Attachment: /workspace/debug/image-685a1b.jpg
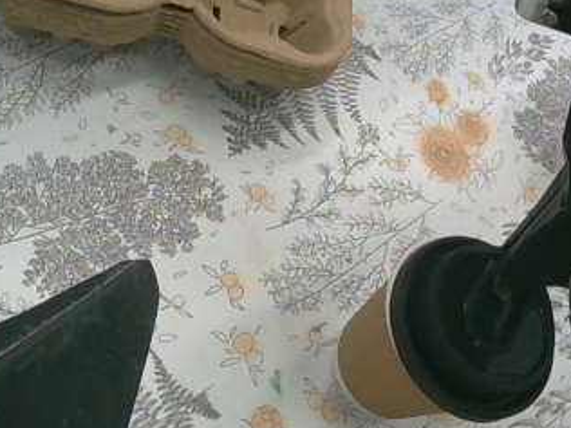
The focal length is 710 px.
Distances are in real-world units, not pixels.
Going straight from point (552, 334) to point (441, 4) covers 341 mm.
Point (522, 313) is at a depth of 320 mm.
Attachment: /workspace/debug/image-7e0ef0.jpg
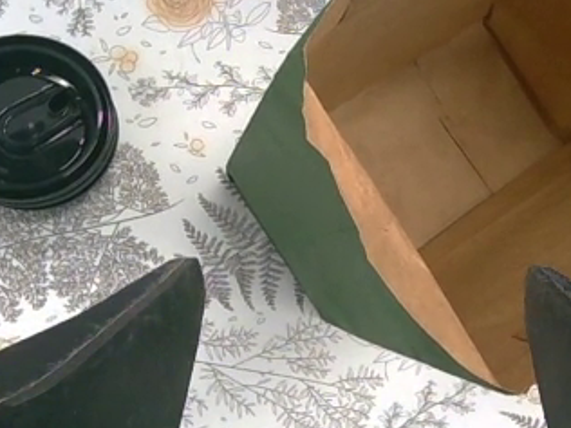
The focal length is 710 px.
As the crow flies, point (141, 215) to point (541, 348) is 331 mm.
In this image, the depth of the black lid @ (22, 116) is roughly 397 mm.
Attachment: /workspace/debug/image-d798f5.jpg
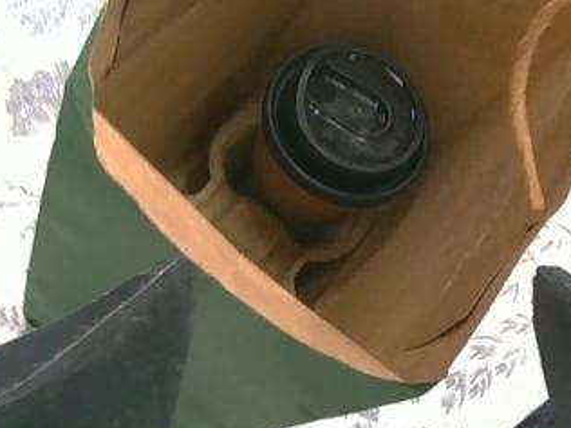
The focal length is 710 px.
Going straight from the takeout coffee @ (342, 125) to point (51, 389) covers 266 mm.
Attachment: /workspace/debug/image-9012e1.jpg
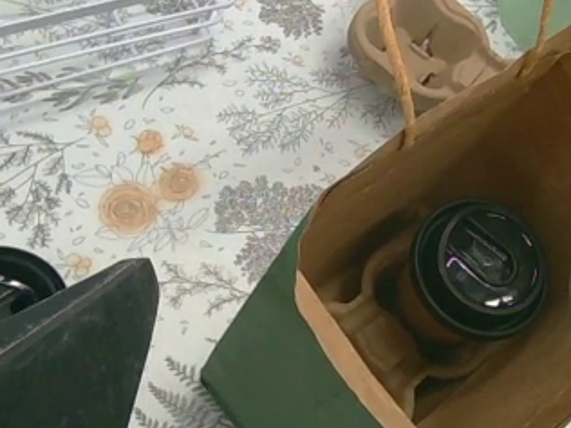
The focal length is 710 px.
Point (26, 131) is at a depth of 523 mm.
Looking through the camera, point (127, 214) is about 514 mm away.
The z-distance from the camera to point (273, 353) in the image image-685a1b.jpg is 394 mm.
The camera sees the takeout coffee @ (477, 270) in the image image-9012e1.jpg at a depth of 407 mm.
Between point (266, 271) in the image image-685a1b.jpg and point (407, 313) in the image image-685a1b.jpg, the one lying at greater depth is point (266, 271) in the image image-685a1b.jpg.
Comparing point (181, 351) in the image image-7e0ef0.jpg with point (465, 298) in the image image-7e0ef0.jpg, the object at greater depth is point (465, 298) in the image image-7e0ef0.jpg.
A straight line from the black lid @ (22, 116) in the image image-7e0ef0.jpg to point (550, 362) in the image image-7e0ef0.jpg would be 341 mm long.
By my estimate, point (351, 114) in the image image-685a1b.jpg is 489 mm from the camera.
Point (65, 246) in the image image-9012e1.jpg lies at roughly 498 mm from the camera.
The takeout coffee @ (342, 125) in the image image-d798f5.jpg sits 341 mm from the camera.
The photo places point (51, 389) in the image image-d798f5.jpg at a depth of 88 mm.
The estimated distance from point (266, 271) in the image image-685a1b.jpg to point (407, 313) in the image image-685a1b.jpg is 118 mm.
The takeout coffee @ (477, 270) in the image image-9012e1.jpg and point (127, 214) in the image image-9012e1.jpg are 249 mm apart.
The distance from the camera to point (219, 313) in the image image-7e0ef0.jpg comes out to 436 mm.
